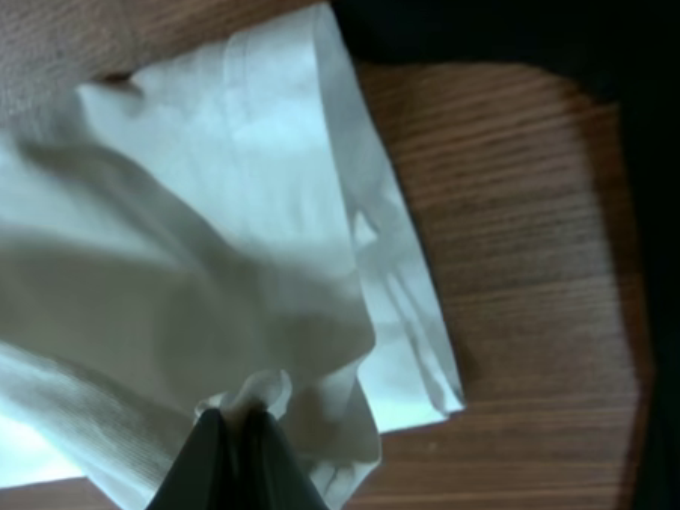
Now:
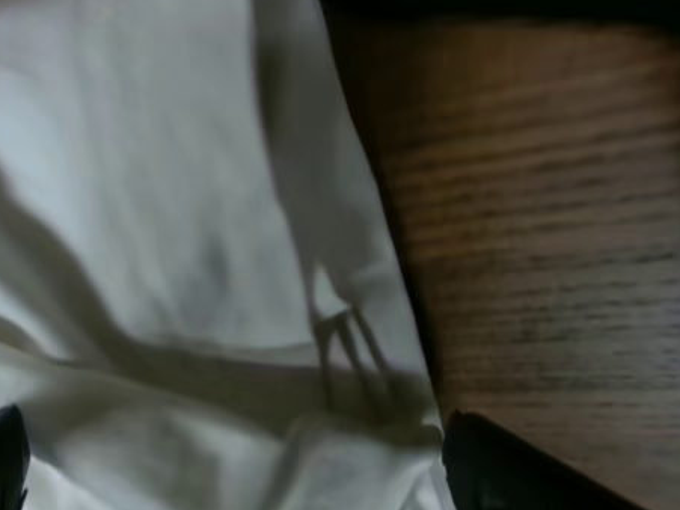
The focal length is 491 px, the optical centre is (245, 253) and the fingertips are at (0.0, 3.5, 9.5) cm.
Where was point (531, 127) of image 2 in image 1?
[480, 120]
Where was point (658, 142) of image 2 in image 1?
[554, 123]
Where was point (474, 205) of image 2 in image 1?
[451, 170]
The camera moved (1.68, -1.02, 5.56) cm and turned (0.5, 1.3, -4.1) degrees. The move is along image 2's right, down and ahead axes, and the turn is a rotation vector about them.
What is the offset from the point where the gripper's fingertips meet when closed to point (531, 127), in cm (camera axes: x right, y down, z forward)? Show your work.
Same point in image 1: (480, 120)
Lens distortion: small
Corrected for the turn = (480, 120) rotated by (-0.5, -1.3, 4.1) degrees = (475, 142)
Disparity in x = 475 - 531 = -56 px
Pixels from centre = 475 - 245 = 230 px
Depth = (focal length * move right - pixels from centre * move ahead) / disparity = (491 * 1.68 - 230 * 5.56) / (-56) = (824.88 - 1278.8) / (-56) = -453.92 / (-56) = 8.1 cm
Right of the camera = (x - centre x) * depth / focal length = (531 - 245) * 8.1 / 491 = 4.7 cm
Down from the camera = (y - centre y) * depth / focal length = (127 - 253) * 8.1 / 491 = -2.1 cm
From the fingertips = (right, down, depth) - fingertips = (4.7, -2.1, 8.1) - (0.0, 3.5, 9.5) = (4.7, -5.6, -1.4) cm
If I closed now, would that point be between the fingertips? no
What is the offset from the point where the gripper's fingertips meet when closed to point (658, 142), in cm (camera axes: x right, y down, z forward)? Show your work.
Same point in image 1: (554, 123)
Lens distortion: small
Corrected for the turn = (554, 123) rotated by (-0.5, -1.3, 4.1) degrees = (546, 151)
Disparity in x = 546 - 658 = -112 px
Pixels from centre = 546 - 245 = 301 px
Depth = (focal length * move right - pixels from centre * move ahead) / disparity = (491 * 1.68 - 301 * 5.56) / (-112) = (824.88 - 1673.56) / (-112) = -848.68 / (-112) = 7.6 cm
Right of the camera = (x - centre x) * depth / focal length = (658 - 245) * 7.6 / 491 = 6.4 cm
Down from the camera = (y - centre y) * depth / focal length = (142 - 253) * 7.6 / 491 = -1.7 cm
From the fingertips = (right, down, depth) - fingertips = (6.4, -1.7, 7.6) - (0.0, 3.5, 9.5) = (6.4, -5.2, -1.9) cm
If I closed now, would that point be between the fingertips? no
